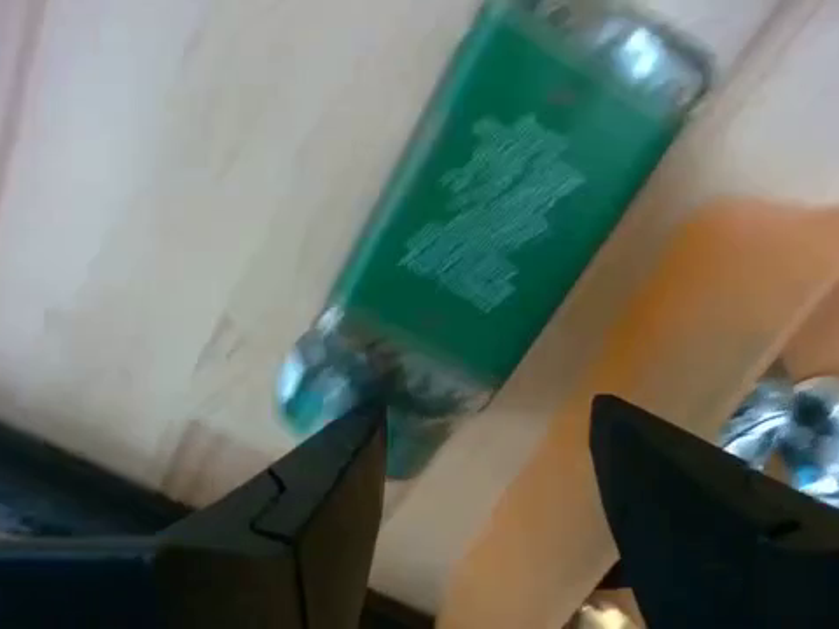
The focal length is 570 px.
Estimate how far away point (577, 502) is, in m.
0.162
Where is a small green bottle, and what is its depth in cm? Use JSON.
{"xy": [572, 86], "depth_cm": 9.4}
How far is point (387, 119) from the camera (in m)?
0.137
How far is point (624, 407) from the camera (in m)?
0.098
